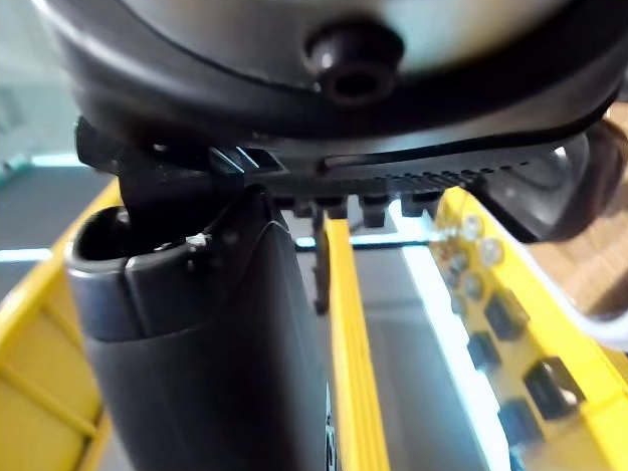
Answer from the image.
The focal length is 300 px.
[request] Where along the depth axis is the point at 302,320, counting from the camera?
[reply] 8 centimetres
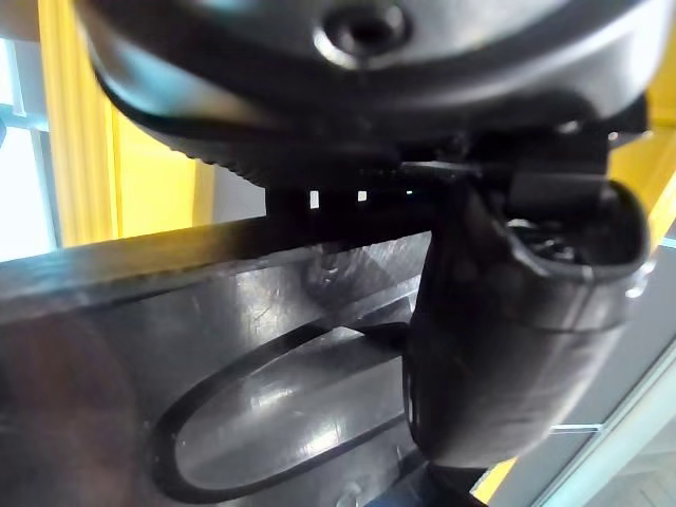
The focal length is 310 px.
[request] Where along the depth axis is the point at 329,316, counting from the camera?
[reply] 9 centimetres
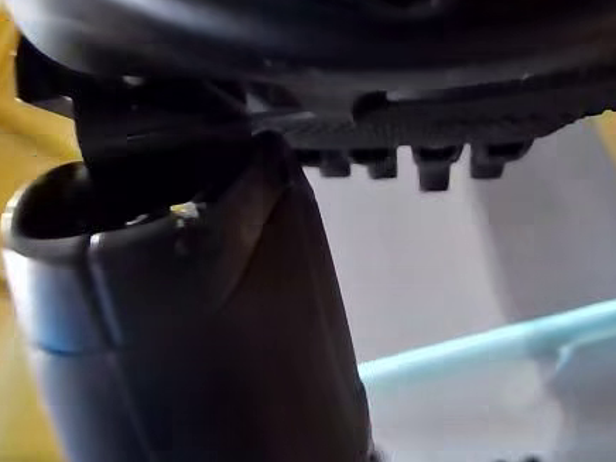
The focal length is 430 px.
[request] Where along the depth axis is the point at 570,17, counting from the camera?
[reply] 5 centimetres
